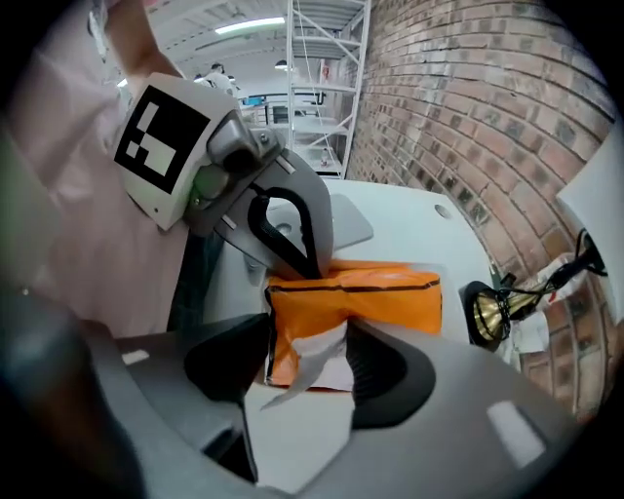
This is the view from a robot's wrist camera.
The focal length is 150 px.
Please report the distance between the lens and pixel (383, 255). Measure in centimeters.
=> around 22.9 centimeters
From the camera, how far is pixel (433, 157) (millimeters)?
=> around 400 millimeters
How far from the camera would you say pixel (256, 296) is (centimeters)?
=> around 18.5 centimeters
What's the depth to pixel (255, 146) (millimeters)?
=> around 103 millimeters
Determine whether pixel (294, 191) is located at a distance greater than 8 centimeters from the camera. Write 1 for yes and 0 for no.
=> 1
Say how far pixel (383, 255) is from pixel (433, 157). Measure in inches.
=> around 19.9 inches
